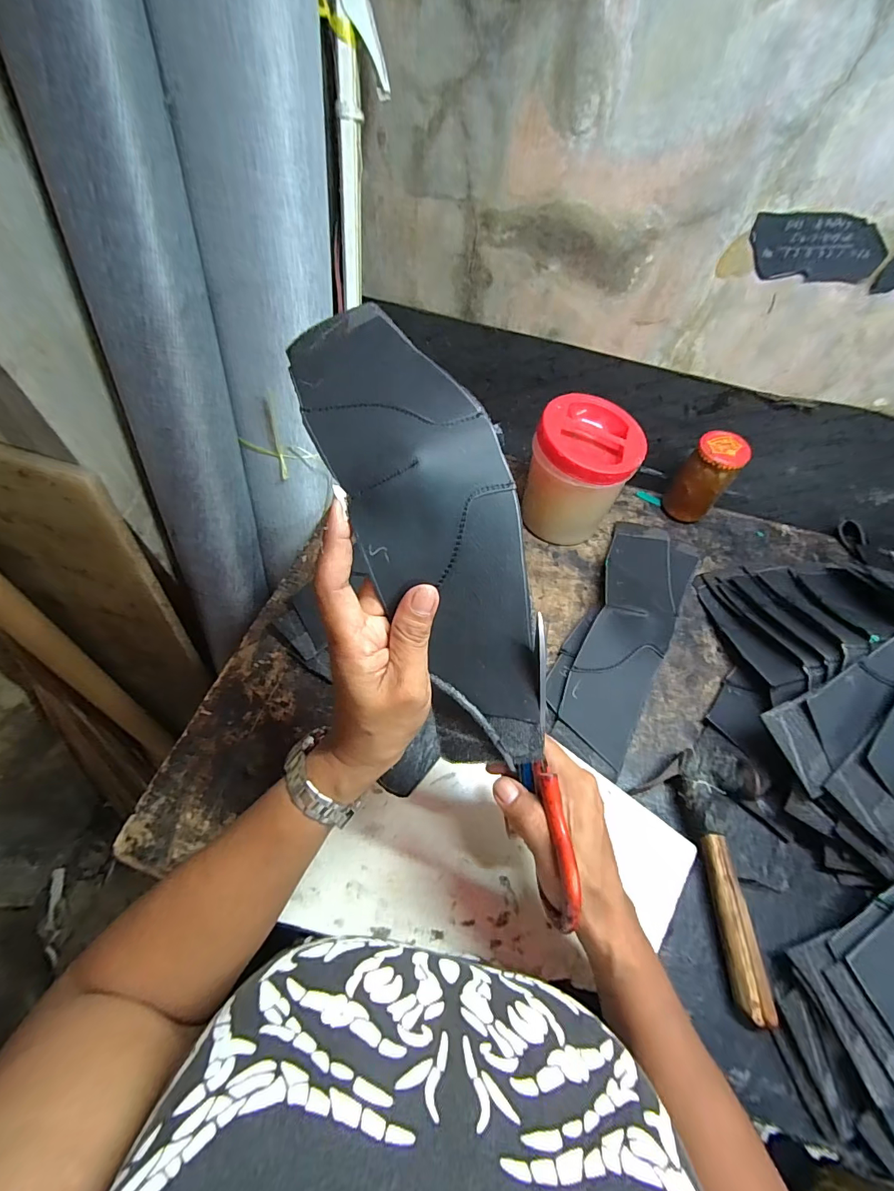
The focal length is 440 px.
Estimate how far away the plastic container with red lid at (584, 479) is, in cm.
54.2
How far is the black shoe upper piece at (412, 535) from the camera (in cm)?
25.0
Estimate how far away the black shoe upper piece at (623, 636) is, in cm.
49.8
